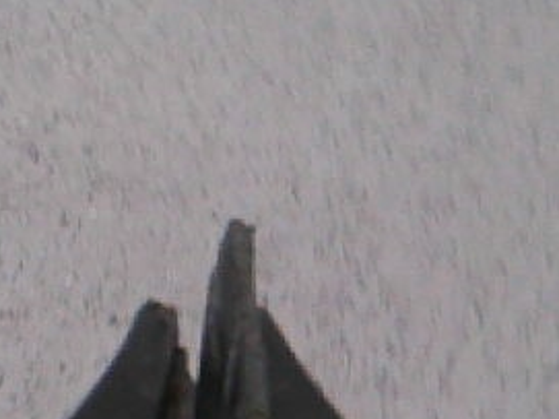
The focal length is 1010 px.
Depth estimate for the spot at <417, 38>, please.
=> Close to 0.431 metres.
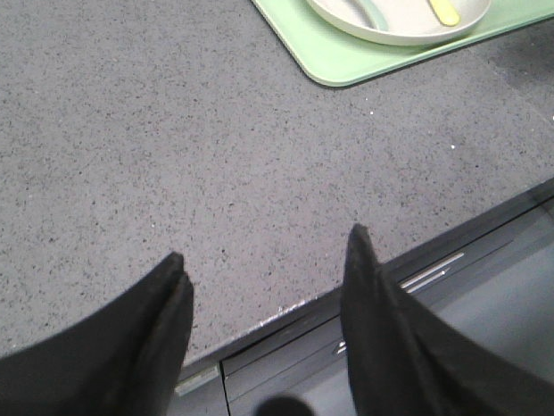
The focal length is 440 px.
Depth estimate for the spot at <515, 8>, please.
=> Close to 0.511 metres.
